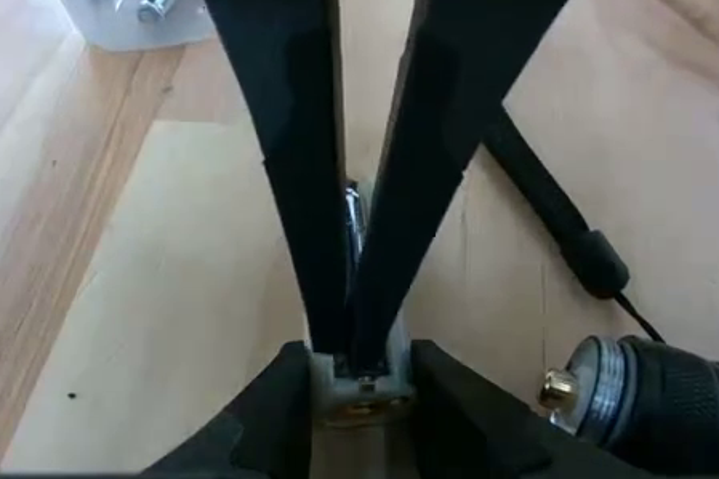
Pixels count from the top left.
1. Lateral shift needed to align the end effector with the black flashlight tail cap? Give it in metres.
0.048 right
